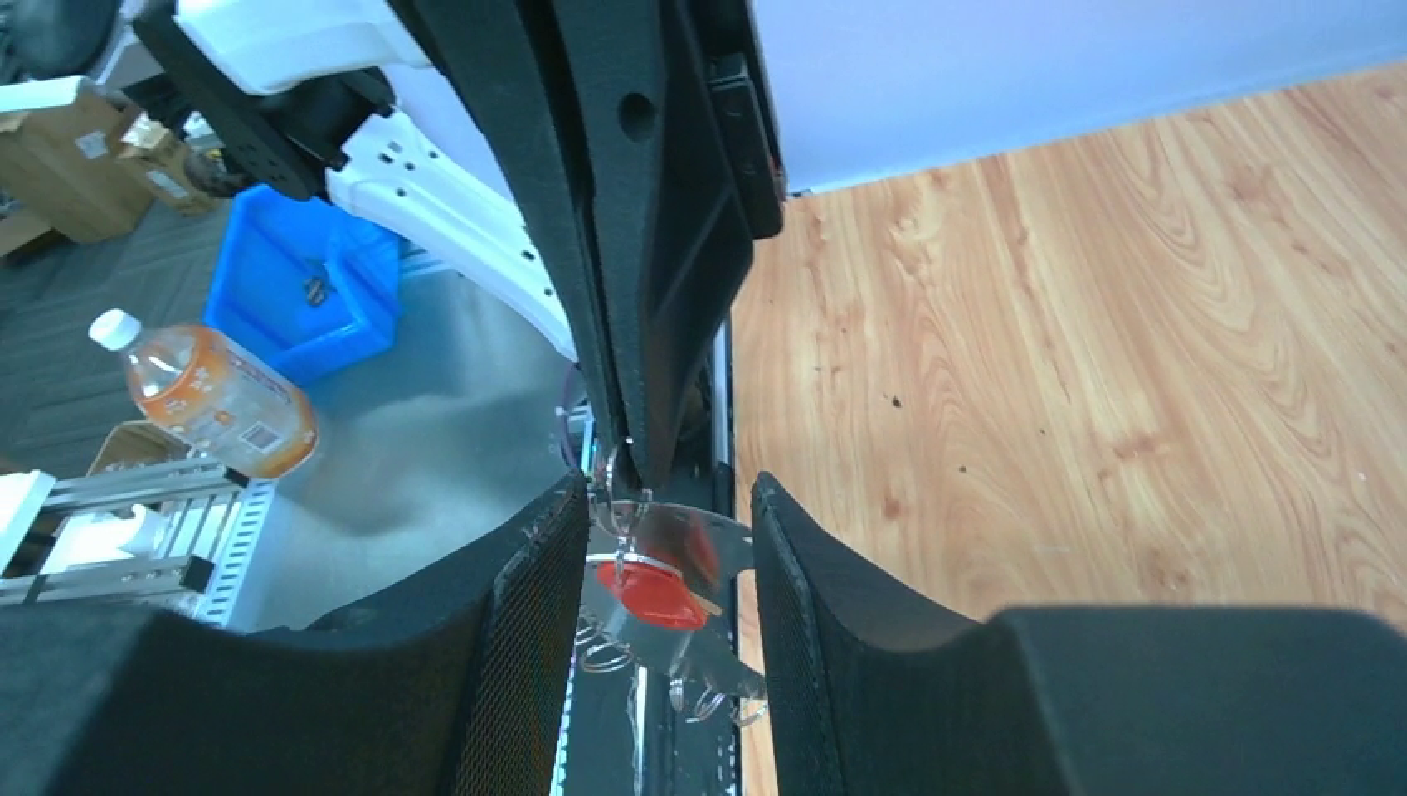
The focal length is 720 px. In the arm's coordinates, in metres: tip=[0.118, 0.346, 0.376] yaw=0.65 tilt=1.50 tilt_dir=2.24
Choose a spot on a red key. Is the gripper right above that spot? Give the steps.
Red key: at (647, 594)
Spot straight below the gripper: (840, 763)
Gap right in the picture ~ -0.016 m
Gap up in the picture ~ -0.009 m (as if seen from straight overhead; perspective puts the point's pixel above the landing spot)
Picture right, in the arm's axes = (cos(yaw), sin(yaw)) = (cos(0.65), sin(0.65)) = (0.796, 0.605)
Picture up, in the arm's axes = (-sin(yaw), cos(yaw)) = (-0.605, 0.796)
Move = gap right * picture right + gap up * picture up = -0.016 * (0.796, 0.605) + (-0.009) * (-0.605, 0.796) = (-0.007, -0.017) m
Target = tip + move = (0.118, 0.346) + (-0.007, -0.017) = (0.111, 0.329) m
Distance to move = sqrt((-0.007)**2 + (-0.017)**2) = 0.018 m
Lined up (within 0.02 m)? 0.018 < 0.02, so yes
